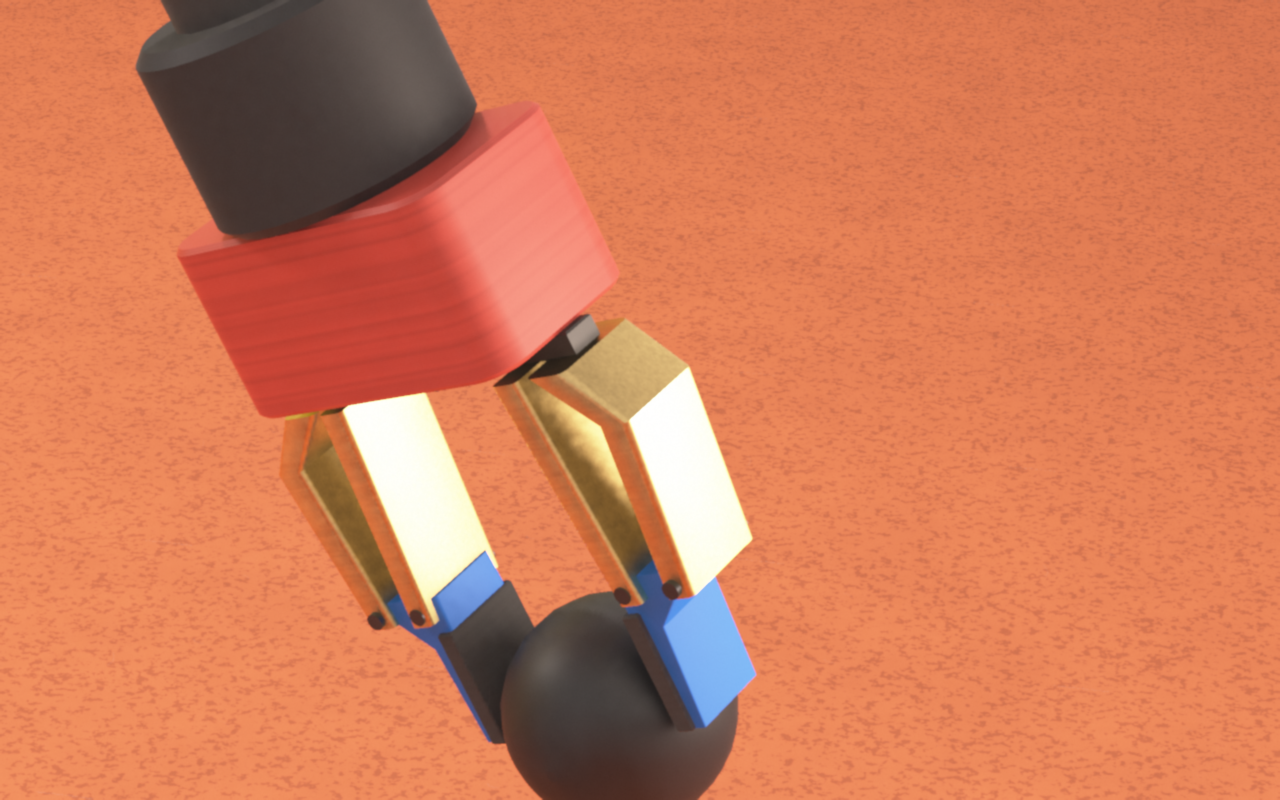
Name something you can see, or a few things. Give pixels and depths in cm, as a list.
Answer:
- ball (601, 714): 83.0 cm

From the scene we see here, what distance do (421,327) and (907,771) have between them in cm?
72.7

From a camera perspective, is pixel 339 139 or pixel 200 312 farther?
pixel 200 312

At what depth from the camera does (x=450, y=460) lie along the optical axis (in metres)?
0.866

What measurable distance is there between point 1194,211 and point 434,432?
58.50 inches

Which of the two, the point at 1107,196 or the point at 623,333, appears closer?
the point at 623,333

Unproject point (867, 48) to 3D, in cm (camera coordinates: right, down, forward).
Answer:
(17.0, -26.3, 269.0)

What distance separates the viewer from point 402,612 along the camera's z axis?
0.868 m

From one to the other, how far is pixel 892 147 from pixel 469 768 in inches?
40.56

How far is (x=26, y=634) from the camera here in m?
1.592

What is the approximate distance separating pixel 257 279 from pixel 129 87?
1.748 meters

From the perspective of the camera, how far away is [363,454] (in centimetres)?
84.4

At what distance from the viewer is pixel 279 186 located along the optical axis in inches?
30.86

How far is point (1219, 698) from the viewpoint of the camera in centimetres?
155.5

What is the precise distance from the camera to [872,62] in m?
2.648

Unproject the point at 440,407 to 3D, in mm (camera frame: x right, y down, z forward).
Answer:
(-105, 4, 1894)

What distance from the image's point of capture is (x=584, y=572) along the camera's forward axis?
1677 millimetres

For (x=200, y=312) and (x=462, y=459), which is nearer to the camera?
(x=462, y=459)
